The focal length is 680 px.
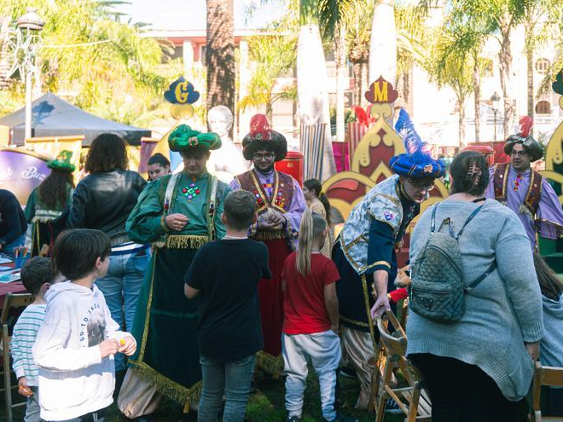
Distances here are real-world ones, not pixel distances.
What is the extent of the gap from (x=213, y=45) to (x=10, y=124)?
243 inches

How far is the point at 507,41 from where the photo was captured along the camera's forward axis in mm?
21698

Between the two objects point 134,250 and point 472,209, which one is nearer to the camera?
point 472,209

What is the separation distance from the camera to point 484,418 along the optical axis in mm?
2827

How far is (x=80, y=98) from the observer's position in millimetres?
28219

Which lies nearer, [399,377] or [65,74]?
[399,377]

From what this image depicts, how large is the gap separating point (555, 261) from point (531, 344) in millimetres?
4668

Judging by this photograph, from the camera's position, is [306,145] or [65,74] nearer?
[306,145]

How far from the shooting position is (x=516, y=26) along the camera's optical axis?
20792 mm

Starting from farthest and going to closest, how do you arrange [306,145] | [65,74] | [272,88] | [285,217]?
[272,88] > [65,74] > [306,145] > [285,217]

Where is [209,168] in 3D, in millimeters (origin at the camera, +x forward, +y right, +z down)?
(8095, -858, -508)

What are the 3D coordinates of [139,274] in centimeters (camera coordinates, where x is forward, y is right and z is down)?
(476, -99, 44)

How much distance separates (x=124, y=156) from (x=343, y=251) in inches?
68.4

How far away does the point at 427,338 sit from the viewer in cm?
285

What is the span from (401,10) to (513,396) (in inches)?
938

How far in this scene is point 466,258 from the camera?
109 inches

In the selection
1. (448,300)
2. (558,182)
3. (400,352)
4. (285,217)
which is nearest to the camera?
(448,300)

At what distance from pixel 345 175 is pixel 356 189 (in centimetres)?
22

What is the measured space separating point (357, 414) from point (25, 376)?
216 centimetres

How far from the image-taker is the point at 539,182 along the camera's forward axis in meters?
5.79

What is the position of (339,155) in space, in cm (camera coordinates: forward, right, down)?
(1577, 136, -129)

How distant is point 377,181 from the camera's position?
8363 mm

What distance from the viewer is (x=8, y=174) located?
9426 mm
